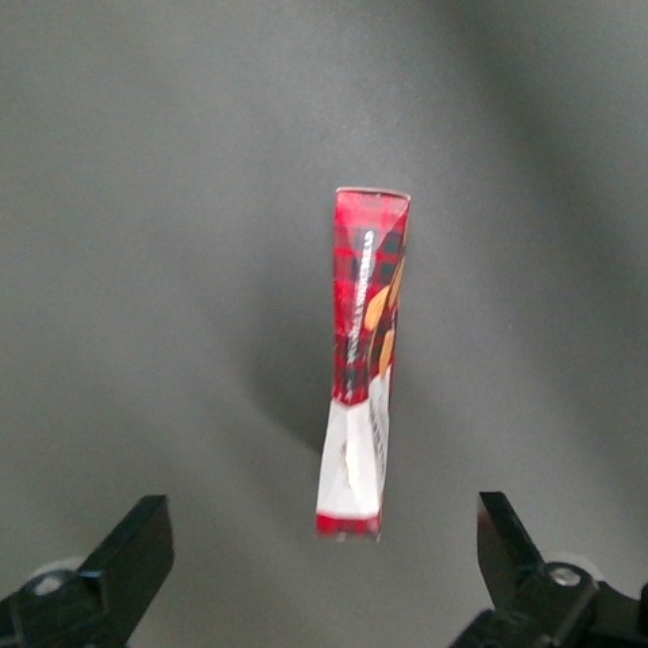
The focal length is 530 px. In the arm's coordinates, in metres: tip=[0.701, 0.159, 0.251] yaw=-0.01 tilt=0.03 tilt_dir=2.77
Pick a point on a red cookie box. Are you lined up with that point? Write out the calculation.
Red cookie box: pixel (362, 400)
Spot straight below the gripper: (343, 386)
Error right in the image ≈ 0.010 m
Error up in the image ≈ -0.010 m
Image right, in the arm's axes = (cos(yaw), sin(yaw)) = (cos(-0.01), sin(-0.01)) = (1.000, -0.010)
Image up, in the arm's axes = (-sin(yaw), cos(yaw)) = (0.010, 1.000)
Move = error right × image right + error up × image up = 0.010 × (1.000, -0.010) + (-0.010) × (0.010, 1.000) = (0.010, -0.010) m
New position = tip + move = (0.701, 0.159) + (0.010, -0.010) = (0.711, 0.149) m
Length of the move = √(0.010² + (-0.010)²) = 0.014 m
Lined up (within 0.02 m)? 0.014 < 0.02, so yes
